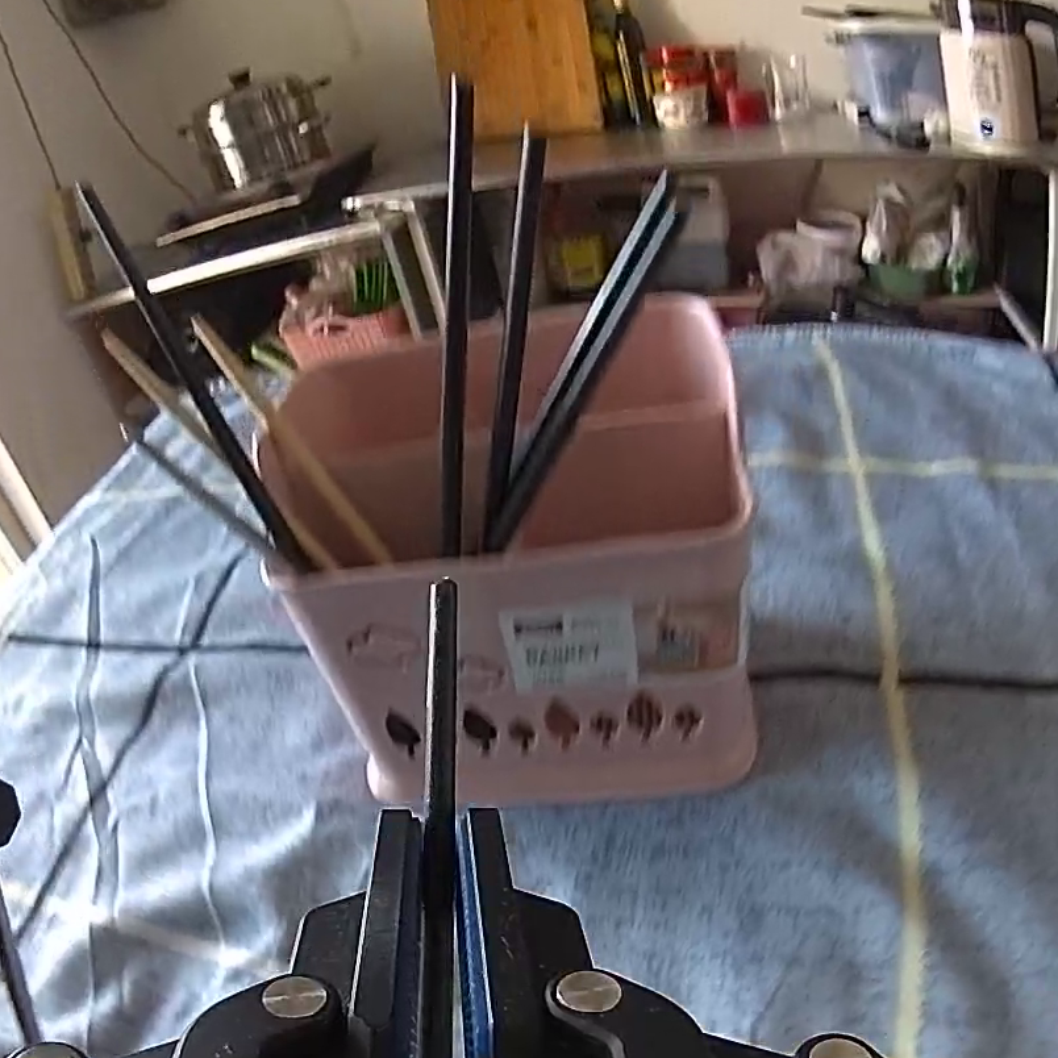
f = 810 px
In this image, is the white sticker narrower than 2 centimetres? Answer: no
So which is further, the long black chopstick at [605, 328] or the white sticker? Answer: the white sticker
